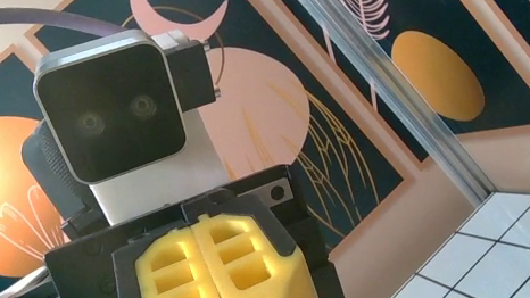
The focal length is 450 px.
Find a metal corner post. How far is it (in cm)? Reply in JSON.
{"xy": [369, 58], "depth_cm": 77.8}
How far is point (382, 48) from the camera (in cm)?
76.6
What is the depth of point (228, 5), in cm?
76.4
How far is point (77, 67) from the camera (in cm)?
13.8
